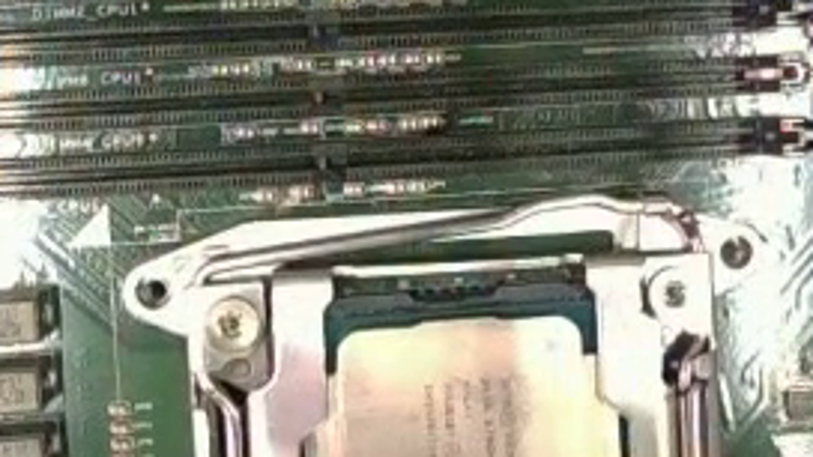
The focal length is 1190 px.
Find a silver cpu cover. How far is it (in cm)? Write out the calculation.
Location: (521, 362)
Edges: (195, 435), (717, 414)
Size in the image = √((717 - 195)² + (435 - 414)²) = 522 px
True size ≈ 8.3 cm
Depth = focal length · true size / size in the image = 1190 · 8.3 / 522 = 18.9 cm
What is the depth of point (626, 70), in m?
0.19
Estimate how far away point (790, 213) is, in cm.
19.8
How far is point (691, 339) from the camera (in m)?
0.19
